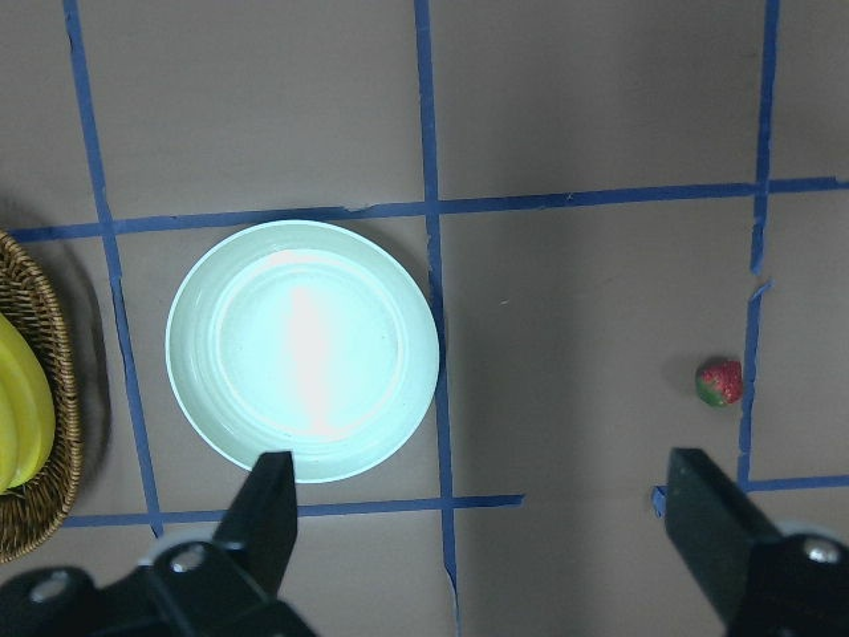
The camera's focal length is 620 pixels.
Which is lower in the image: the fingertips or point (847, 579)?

point (847, 579)

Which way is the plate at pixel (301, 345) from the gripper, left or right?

left

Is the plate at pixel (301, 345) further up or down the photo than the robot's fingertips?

up

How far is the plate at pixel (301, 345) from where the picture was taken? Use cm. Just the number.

46.7

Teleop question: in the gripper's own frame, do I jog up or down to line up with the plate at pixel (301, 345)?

down

